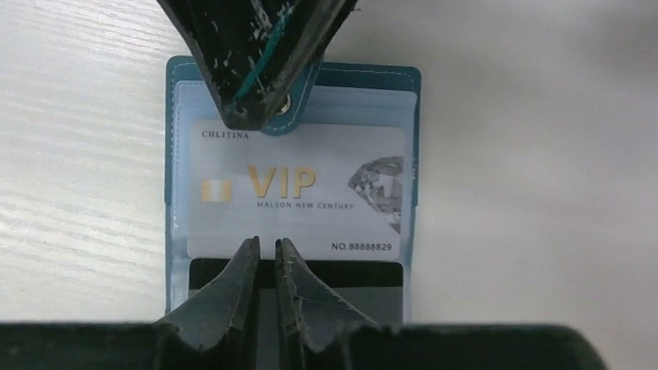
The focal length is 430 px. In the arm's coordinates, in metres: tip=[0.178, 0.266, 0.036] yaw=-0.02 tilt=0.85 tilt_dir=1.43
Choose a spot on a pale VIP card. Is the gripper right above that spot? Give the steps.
Pale VIP card: pixel (309, 186)
Going straight down, the gripper lands at: (260, 238)
Gap right in the image ≈ 0.020 m
Gap up in the image ≈ 0.020 m
Image right, in the arm's axes = (cos(yaw), sin(yaw)) = (cos(-0.02), sin(-0.02)) = (1.000, -0.020)
Image up, in the arm's axes = (-sin(yaw), cos(yaw)) = (0.020, 1.000)
Move = gap right × image right + gap up × image up = 0.020 × (1.000, -0.020) + 0.020 × (0.020, 1.000) = (0.020, 0.020) m
Target = tip + move = (0.178, 0.266) + (0.020, 0.020) = (0.198, 0.286) m
Length of the move = √(0.020² + 0.020²) = 0.028 m
Lined up (within 0.02 m)? 0.028 ≥ 0.02, so no
